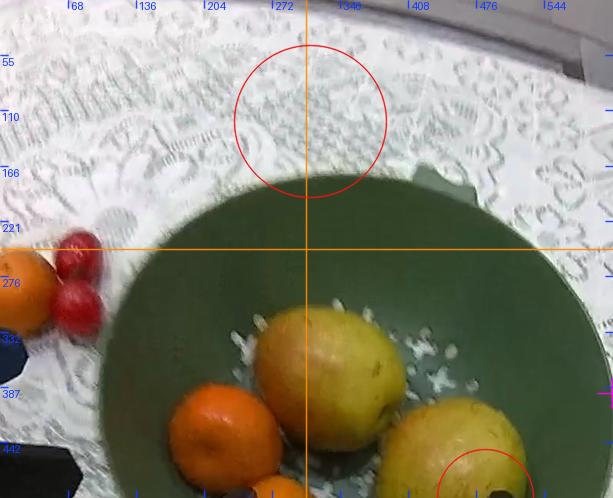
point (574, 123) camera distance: 18.1 inches
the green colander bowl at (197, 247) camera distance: 9.7 inches
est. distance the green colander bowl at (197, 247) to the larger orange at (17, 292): 4.3 inches
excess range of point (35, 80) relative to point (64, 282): 6.8 inches
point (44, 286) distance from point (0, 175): 6.0 inches
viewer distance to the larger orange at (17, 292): 10.9 inches
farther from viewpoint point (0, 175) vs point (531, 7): Point (531, 7)
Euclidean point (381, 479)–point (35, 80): 17.6 inches
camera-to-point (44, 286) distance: 11.3 inches
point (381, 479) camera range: 8.4 inches
